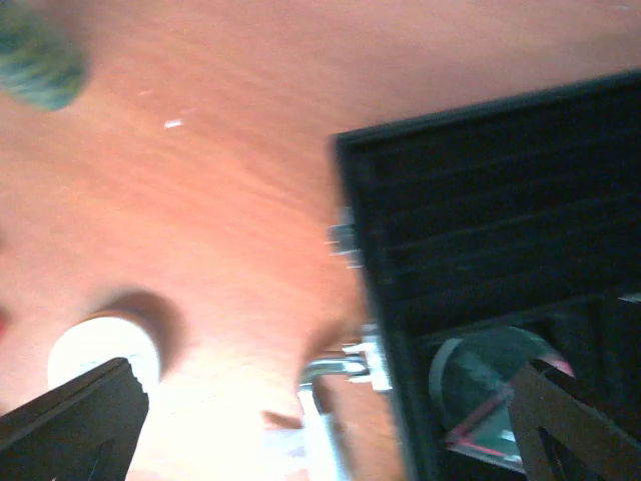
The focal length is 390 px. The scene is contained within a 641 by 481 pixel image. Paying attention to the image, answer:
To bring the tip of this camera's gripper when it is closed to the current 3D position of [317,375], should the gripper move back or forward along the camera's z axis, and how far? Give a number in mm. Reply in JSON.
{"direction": "forward", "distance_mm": 99}

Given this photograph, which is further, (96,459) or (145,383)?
(145,383)

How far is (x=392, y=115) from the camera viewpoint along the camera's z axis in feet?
0.66

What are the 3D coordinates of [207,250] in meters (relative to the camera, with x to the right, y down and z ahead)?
(-0.058, 0.005, 0.199)

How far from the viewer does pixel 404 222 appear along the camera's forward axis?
191mm

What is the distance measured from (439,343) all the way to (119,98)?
0.20m

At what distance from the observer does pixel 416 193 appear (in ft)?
0.63

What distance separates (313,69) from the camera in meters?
0.20

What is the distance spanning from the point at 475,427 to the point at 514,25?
204 mm

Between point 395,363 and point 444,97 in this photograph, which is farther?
point 444,97

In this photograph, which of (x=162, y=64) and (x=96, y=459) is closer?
(x=96, y=459)

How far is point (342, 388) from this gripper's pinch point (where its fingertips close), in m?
0.12

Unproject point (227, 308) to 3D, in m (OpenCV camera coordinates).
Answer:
(-0.048, 0.035, 0.200)

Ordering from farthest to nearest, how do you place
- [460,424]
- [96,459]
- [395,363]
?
[460,424]
[395,363]
[96,459]

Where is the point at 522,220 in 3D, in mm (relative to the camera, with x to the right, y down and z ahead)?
(100, -9, 195)

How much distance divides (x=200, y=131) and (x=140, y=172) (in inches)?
1.44

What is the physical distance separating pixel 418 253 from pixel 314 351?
0.07m

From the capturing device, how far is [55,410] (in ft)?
0.21

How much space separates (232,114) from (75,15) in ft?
0.30

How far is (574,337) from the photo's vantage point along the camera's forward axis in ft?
0.66

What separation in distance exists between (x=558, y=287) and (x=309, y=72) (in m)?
0.16

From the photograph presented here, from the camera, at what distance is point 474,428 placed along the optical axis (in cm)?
19.1

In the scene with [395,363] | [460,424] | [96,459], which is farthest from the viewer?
[460,424]

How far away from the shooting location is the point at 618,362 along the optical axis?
0.19 meters

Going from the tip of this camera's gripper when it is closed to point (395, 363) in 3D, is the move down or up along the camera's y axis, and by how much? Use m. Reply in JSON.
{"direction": "down", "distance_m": 0.020}

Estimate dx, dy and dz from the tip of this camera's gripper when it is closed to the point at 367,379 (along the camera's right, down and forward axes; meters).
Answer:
(0.020, 0.030, 0.084)

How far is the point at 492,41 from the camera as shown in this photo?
0.20 metres
